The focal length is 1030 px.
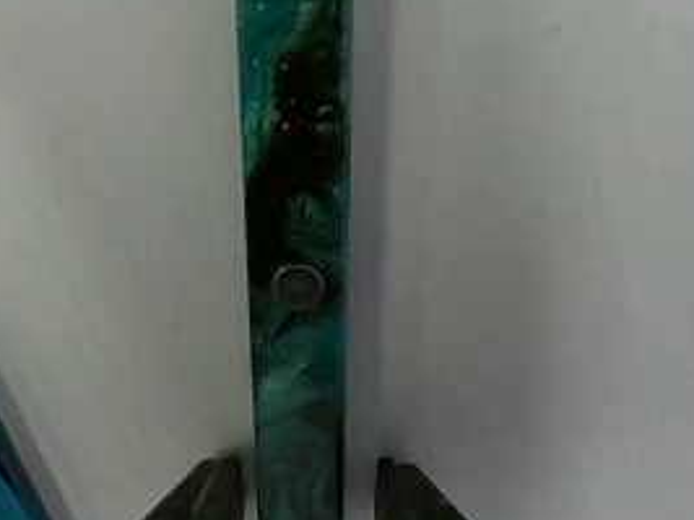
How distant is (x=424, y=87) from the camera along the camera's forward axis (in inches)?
4.66

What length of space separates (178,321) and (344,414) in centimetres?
2.5

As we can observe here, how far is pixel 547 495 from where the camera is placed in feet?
0.487

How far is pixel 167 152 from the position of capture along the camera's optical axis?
0.122 meters

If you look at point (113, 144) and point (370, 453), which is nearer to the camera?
point (113, 144)

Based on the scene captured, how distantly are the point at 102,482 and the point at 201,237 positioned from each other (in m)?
0.044

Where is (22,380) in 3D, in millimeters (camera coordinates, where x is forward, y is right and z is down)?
(138, -45, 17)

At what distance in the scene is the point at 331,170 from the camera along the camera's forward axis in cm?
11.5

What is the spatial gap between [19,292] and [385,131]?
5.2 centimetres

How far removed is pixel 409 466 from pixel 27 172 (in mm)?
61

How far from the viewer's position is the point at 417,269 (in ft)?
0.426

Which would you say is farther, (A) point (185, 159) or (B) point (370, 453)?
(B) point (370, 453)

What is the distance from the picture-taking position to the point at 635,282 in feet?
0.430

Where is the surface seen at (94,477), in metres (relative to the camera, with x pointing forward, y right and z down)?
(0.146, -0.037, 0.032)

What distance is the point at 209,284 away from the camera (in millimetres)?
131

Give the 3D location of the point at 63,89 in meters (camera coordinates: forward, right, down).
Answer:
(0.118, -0.033, -0.019)

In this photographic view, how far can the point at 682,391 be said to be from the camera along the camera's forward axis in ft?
0.457

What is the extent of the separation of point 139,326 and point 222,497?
0.083ft

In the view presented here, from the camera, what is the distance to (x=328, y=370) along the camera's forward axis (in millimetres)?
128
